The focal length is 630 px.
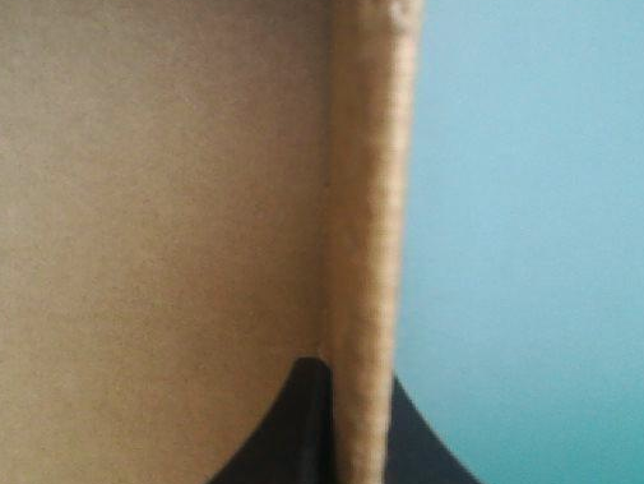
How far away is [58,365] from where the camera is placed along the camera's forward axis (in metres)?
0.176

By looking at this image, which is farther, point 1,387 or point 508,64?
point 508,64

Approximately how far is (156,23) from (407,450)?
0.407 ft

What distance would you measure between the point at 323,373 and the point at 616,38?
0.594ft

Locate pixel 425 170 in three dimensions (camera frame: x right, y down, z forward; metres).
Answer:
(0.036, -0.025, 0.217)

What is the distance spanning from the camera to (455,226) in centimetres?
22.0

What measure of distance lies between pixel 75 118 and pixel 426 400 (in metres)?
0.146

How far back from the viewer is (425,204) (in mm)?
218

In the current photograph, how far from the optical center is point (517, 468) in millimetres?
230

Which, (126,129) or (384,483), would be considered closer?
(384,483)

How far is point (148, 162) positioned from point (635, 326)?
7.15 inches

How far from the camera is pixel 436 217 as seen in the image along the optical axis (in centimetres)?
21.9

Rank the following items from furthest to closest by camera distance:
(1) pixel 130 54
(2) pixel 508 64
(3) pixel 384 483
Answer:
(2) pixel 508 64, (1) pixel 130 54, (3) pixel 384 483

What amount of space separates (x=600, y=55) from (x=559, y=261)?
0.243 feet

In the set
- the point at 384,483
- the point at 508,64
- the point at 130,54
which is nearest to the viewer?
the point at 384,483

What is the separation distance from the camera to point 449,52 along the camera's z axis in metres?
0.215

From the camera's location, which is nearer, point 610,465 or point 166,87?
point 166,87

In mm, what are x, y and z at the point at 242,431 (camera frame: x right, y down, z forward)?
(-22, 54, 181)

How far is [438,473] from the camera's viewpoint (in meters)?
0.080

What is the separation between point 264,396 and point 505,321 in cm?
9.5

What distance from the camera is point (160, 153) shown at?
6.55 inches

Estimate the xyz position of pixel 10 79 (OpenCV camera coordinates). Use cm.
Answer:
(-7.9, -4.1, 16.3)

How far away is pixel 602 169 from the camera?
22.6 centimetres
